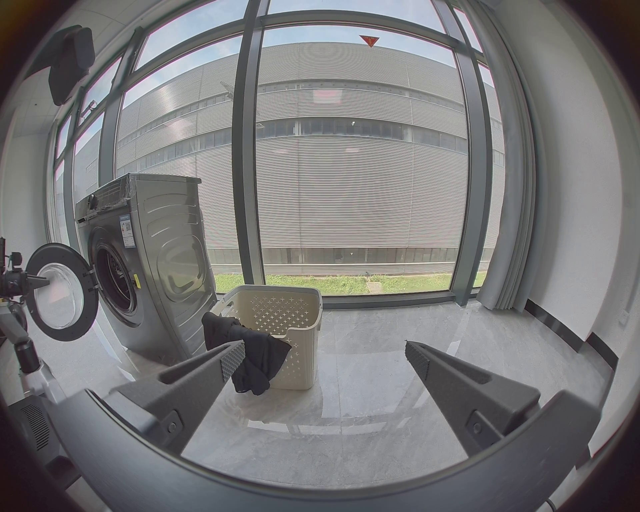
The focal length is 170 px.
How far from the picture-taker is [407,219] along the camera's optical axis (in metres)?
1.02

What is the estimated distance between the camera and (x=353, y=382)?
62.1 cm

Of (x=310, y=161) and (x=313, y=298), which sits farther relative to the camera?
(x=310, y=161)

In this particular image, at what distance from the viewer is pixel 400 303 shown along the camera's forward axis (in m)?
1.14

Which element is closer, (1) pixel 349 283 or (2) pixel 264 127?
(2) pixel 264 127

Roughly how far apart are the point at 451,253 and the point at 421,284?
0.32m

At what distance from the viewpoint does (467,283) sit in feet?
3.30

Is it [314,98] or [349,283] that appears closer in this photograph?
[314,98]

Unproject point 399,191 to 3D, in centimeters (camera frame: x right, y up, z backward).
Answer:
(48.1, 38.9, -96.4)

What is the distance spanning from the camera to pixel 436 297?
3.728ft

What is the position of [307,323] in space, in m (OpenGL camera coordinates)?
(-0.055, -0.306, -0.744)

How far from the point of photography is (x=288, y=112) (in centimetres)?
79.5

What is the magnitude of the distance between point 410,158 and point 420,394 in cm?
121.5

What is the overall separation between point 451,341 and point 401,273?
0.55 metres

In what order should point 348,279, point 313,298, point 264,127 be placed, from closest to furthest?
point 313,298 → point 264,127 → point 348,279

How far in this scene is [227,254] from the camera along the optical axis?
42.82 inches

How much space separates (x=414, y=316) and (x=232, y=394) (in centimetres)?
109.9

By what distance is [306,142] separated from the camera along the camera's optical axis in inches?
34.15

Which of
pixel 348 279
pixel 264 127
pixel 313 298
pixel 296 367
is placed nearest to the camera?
pixel 296 367

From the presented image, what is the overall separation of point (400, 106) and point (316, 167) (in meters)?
0.64

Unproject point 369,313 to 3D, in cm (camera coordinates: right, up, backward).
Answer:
(32.1, -38.2, -108.7)

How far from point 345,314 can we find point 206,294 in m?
0.82

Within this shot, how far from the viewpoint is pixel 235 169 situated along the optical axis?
0.80 metres
